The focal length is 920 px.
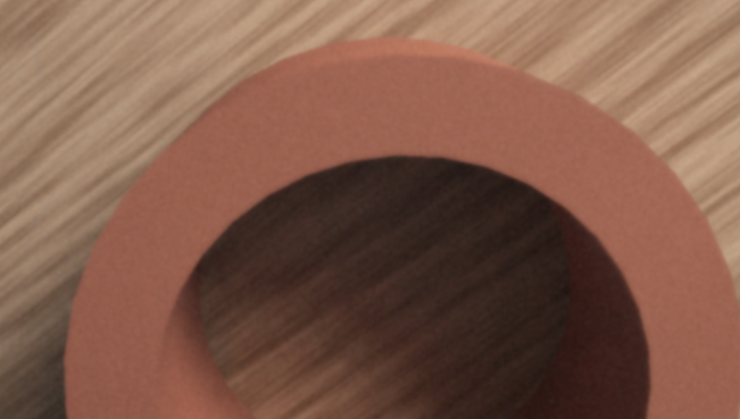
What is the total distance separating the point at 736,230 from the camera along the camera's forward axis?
189 millimetres

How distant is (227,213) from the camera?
5.28 inches

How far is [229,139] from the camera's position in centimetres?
13.2

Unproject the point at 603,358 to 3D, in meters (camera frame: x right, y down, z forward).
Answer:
(0.042, 0.027, 0.167)

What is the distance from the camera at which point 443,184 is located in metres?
0.184

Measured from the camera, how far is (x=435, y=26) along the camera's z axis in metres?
0.177

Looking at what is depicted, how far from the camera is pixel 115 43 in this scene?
17.5cm

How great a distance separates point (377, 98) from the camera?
0.430ft

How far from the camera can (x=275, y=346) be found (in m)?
0.190

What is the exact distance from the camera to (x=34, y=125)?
0.582 ft

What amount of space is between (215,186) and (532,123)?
46mm

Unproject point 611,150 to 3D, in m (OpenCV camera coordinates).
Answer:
(0.035, -0.008, 0.134)

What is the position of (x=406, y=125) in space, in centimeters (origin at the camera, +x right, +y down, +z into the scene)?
(0.5, -1.2, 13.2)

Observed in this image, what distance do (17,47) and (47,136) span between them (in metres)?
0.018
